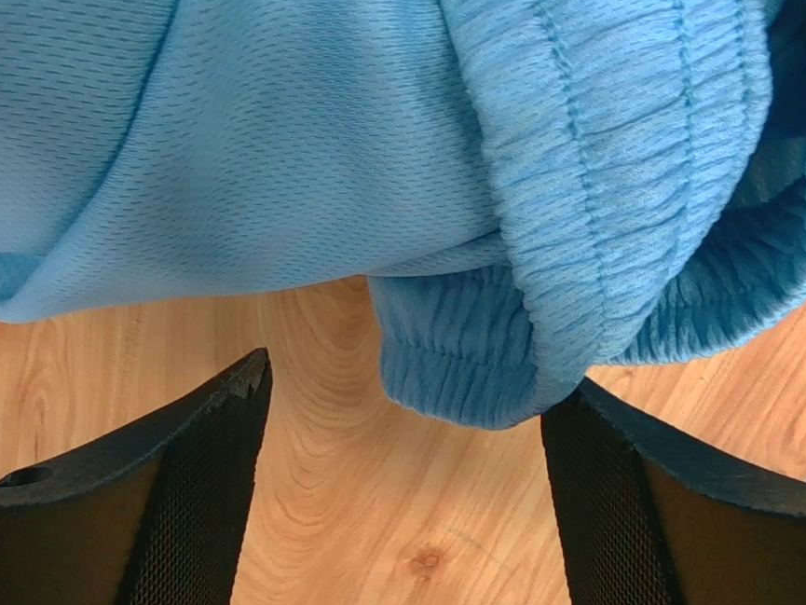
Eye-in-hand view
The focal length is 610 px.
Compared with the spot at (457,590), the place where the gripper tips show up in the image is higher.
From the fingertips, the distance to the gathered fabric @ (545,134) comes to 7 cm.
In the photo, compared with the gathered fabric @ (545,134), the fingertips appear lower.
